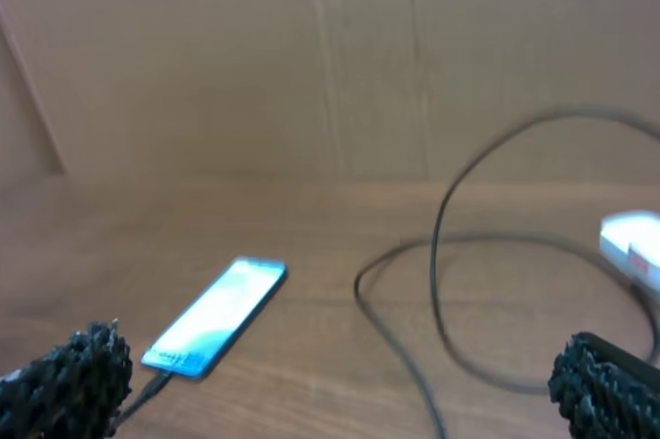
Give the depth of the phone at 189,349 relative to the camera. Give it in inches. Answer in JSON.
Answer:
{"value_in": 16.1}
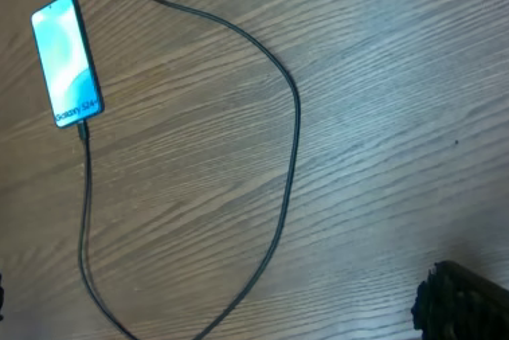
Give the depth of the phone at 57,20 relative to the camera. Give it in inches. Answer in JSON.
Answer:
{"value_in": 21.8}
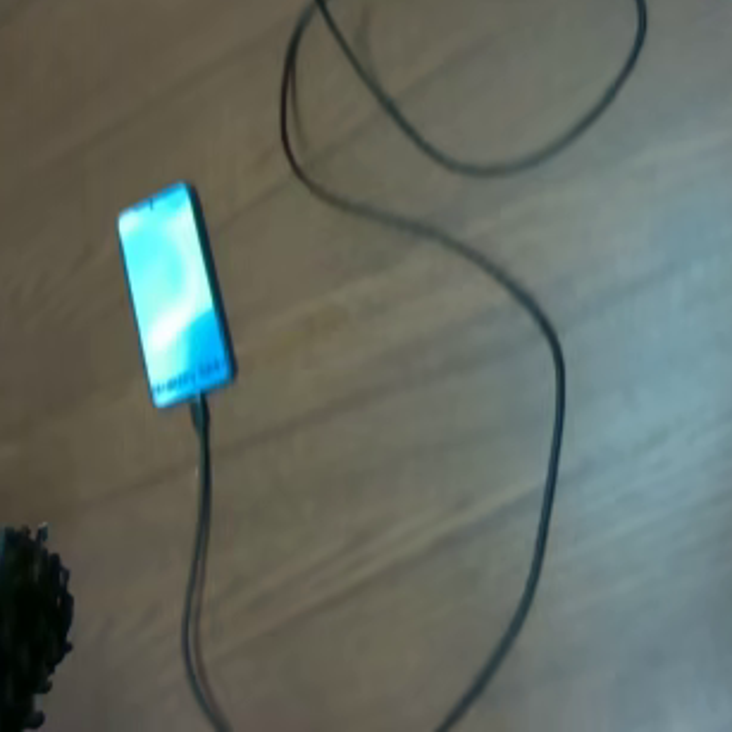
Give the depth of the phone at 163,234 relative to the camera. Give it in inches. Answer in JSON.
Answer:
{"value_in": 23.3}
